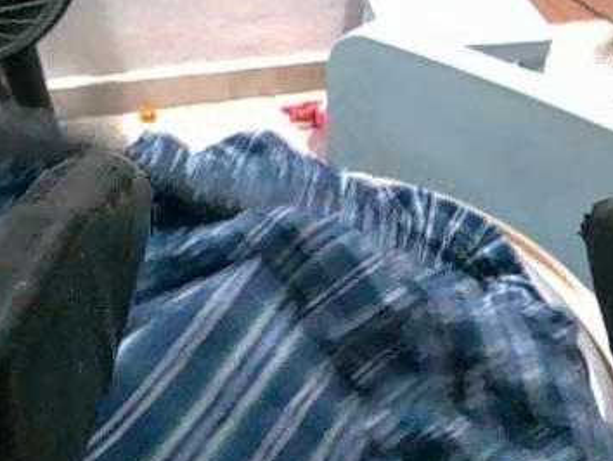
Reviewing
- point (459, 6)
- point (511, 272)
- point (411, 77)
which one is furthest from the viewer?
point (459, 6)

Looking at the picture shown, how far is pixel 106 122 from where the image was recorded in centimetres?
131.8

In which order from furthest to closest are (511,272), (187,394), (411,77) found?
(411,77) → (511,272) → (187,394)

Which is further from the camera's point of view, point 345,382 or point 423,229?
point 423,229

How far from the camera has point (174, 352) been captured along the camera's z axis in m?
0.215

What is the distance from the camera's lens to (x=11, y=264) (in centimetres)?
7.0

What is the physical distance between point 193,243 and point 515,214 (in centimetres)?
26.4

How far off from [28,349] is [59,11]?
539 mm

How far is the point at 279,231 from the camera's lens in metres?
0.239

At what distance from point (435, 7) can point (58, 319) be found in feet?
3.801

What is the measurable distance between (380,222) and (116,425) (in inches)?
6.11

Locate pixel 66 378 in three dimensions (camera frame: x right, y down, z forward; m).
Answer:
(-0.026, 0.016, 0.076)

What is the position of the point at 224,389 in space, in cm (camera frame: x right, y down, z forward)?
(-2.5, 4.8, 21.6)

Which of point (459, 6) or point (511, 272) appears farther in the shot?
point (459, 6)

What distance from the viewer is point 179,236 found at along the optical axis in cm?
24.2

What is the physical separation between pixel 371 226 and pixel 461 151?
15.5 centimetres

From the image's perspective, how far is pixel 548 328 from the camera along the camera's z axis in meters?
0.270

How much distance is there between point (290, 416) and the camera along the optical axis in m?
0.220

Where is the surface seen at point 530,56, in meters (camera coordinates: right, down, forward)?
(0.353, -0.274, 1.087)

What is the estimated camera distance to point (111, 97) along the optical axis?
130.8 centimetres

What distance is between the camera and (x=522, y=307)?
0.279 m

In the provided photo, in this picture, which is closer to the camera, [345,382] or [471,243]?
[345,382]
